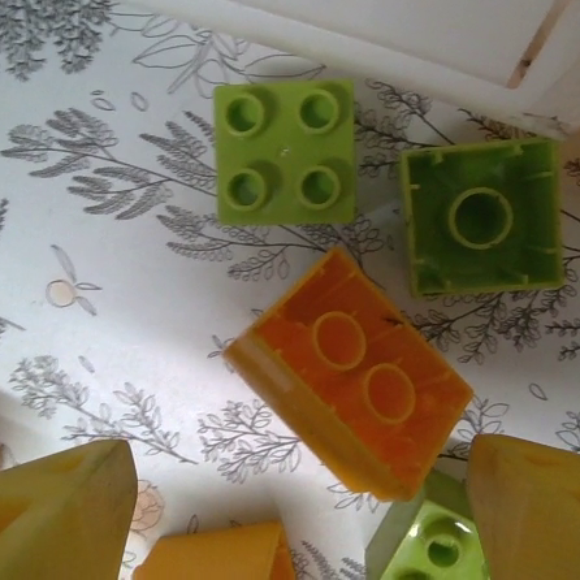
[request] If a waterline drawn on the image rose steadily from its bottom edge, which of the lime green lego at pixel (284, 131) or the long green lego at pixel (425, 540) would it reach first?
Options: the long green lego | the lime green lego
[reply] the long green lego
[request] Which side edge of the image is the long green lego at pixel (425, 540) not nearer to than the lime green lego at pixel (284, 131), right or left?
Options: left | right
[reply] left
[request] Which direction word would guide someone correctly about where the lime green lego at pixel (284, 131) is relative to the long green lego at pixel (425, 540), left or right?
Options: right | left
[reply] left
